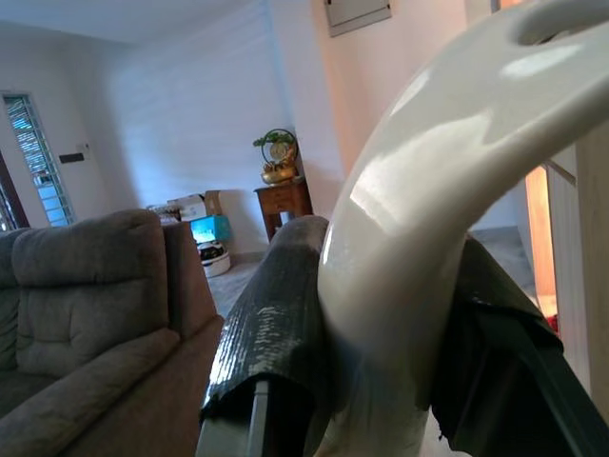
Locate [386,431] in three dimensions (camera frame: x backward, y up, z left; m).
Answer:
(-0.072, -0.039, -0.015)

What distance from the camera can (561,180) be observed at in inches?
39.71

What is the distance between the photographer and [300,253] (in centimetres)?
6.8

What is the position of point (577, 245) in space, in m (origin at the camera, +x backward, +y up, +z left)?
(-0.920, -0.049, -0.647)

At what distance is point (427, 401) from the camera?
0.071 metres

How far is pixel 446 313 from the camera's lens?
6.0 cm

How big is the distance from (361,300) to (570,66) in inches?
1.64

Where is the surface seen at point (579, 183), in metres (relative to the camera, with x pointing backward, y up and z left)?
(-0.848, 0.091, -0.601)

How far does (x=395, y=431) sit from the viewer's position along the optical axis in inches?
2.85

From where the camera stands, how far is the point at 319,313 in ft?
0.199

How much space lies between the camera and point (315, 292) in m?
0.063

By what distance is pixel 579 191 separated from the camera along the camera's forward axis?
0.851 m

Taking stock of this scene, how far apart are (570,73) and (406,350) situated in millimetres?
44

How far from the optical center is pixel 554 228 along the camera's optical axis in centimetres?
118.1

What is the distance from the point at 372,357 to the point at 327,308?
0.010 metres
